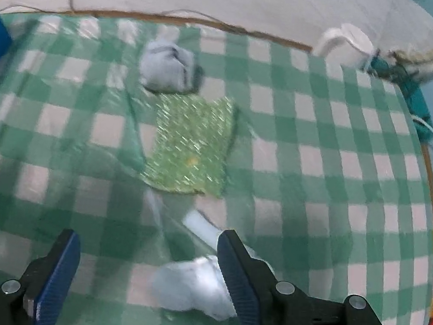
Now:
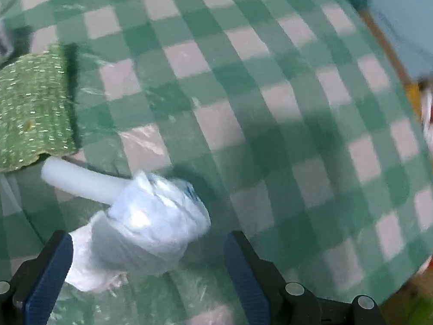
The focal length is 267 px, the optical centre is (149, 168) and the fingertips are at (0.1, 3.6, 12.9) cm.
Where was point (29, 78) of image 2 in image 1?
[200, 119]
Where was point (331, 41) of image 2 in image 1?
[402, 184]
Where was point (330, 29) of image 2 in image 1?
[404, 174]
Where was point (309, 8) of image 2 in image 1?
[396, 152]
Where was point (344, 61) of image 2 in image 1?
[404, 202]
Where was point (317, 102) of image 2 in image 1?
[378, 226]
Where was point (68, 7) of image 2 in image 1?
[239, 70]
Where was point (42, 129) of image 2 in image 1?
[203, 169]
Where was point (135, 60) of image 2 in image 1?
[279, 145]
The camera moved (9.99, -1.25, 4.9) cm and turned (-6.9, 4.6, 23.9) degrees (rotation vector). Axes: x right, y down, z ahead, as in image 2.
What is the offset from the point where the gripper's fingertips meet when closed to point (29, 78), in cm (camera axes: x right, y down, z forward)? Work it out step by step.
Same point in image 1: (200, 119)
Lens distortion: too large to triangulate
Depth ≈ 20.0 cm
Right of the camera ≈ -10.1 cm
Down from the camera ≈ -7.6 cm
Offset = (right, down, depth) − fingertips = (-10.1, -7.6, 20.0) − (0.1, 3.6, 12.9) = (-10.2, -11.2, 7.1) cm
Would closing now pinch that exact spot? no
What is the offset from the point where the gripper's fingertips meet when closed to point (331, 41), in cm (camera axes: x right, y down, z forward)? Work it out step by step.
Same point in image 1: (402, 184)
Lens distortion: too large to triangulate
Depth ≈ 18.6 cm
Right of the camera ≈ 17.2 cm
Down from the camera ≈ -12.0 cm
Offset = (right, down, depth) − fingertips = (17.2, -12.0, 18.6) − (0.1, 3.6, 12.9) = (17.1, -15.6, 5.7) cm
Would closing now pinch that exact spot? no
